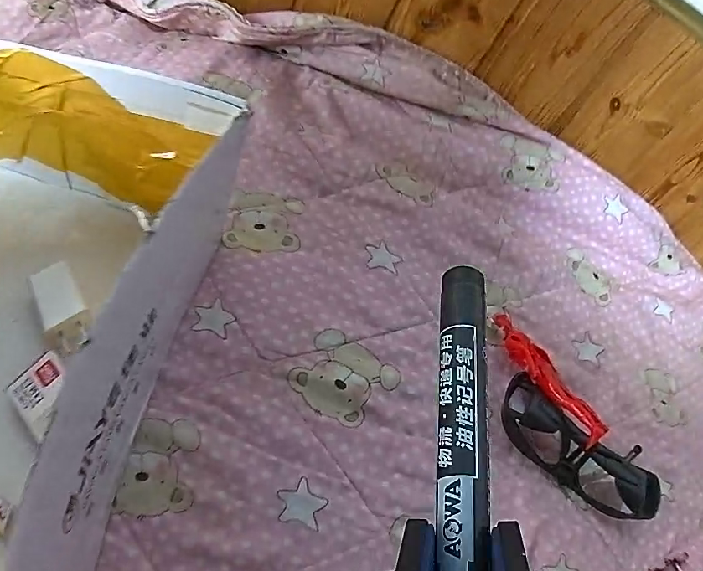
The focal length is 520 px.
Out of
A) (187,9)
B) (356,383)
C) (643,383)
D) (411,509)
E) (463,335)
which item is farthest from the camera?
(187,9)

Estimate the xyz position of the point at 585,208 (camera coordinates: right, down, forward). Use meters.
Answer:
(0.209, -0.079, 0.438)

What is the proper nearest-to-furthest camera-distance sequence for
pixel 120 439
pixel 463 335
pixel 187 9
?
pixel 463 335, pixel 120 439, pixel 187 9

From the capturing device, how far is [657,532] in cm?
31.0

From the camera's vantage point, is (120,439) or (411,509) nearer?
(120,439)

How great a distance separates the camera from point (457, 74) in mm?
444

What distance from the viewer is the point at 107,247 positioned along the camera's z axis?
320 mm

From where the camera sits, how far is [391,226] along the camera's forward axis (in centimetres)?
39.3

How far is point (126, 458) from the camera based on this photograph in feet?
0.814

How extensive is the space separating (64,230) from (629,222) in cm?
47.6

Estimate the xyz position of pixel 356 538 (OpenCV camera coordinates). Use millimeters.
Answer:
(-1, 140, 264)

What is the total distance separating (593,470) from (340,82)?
38.6cm

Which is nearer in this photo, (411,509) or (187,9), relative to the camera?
(411,509)

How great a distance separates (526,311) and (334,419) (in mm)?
181

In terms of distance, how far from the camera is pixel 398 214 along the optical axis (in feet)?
1.301

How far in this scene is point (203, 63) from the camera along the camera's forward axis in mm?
419

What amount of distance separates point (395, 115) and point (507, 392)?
0.252 meters

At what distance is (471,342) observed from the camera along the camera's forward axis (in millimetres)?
141

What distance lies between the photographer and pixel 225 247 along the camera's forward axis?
347mm

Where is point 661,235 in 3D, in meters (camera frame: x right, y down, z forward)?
(0.311, -0.065, 0.461)

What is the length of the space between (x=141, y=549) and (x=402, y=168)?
32.9cm

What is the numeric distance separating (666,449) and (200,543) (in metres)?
0.363

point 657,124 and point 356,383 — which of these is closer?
point 356,383
